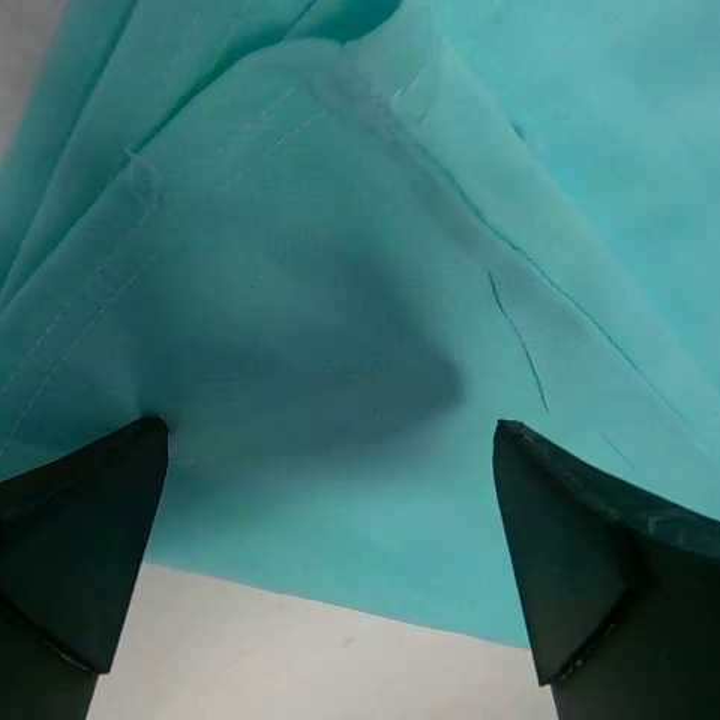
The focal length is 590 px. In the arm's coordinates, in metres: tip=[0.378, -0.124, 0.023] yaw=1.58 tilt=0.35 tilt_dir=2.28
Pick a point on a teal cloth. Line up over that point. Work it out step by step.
Teal cloth: pixel (333, 236)
Spot straight below the gripper: (318, 409)
Gap right in the image ≈ 0.005 m
Gap up in the image ≈ 0.049 m
Image right, in the arm's axes = (cos(yaw), sin(yaw)) = (cos(1.58), sin(1.58)) = (-0.009, 1.000)
Image up, in the arm's axes = (-sin(yaw), cos(yaw)) = (-1.000, -0.009)
Move = gap right × image right + gap up × image up = 0.005 × (-0.009, 1.000) + 0.049 × (-1.000, -0.009) = (-0.049, 0.005) m
Target = tip + move = (0.378, -0.124) + (-0.049, 0.005) = (0.329, -0.119) m
Length of the move = √((-0.049)² + 0.005²) = 0.049 m
Lined up to begin with (within 0.02 m)? 0.049 ≥ 0.02, so no
